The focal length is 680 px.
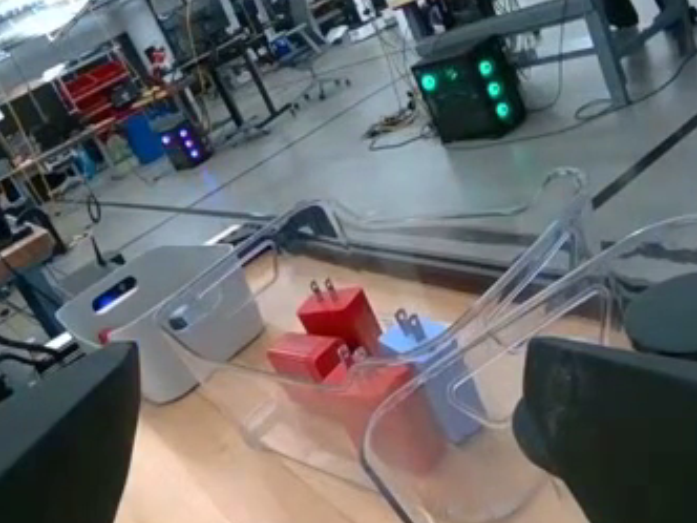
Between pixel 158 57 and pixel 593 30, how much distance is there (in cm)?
322.6

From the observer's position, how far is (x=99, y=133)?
518.9 cm

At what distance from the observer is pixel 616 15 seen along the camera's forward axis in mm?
3502

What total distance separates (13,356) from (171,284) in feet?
0.63

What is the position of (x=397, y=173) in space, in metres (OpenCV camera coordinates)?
(0.263, -0.491, 3.853)

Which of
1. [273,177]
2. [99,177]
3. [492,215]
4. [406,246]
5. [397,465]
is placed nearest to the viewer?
[397,465]

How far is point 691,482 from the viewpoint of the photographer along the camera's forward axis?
76 mm

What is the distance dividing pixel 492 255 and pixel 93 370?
0.48 metres

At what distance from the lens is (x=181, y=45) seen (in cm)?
510.4

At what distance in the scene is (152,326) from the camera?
0.55m

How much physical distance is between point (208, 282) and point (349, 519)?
273 millimetres

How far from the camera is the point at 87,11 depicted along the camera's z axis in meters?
4.78

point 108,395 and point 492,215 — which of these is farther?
point 492,215

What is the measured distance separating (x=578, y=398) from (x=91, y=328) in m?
0.68

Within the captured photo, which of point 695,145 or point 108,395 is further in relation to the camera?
point 695,145

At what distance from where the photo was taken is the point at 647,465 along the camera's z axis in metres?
0.08

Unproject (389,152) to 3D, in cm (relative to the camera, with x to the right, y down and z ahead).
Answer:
(23.9, -67.1, 424.5)

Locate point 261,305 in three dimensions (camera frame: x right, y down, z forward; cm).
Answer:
(-8.8, 4.4, 67.5)

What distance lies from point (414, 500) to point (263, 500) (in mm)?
102

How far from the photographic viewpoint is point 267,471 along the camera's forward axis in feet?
1.42

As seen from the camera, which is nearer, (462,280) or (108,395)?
(108,395)

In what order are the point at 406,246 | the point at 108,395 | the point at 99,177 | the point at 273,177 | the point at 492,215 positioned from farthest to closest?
1. the point at 99,177
2. the point at 273,177
3. the point at 492,215
4. the point at 406,246
5. the point at 108,395

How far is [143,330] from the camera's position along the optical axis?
0.55 m
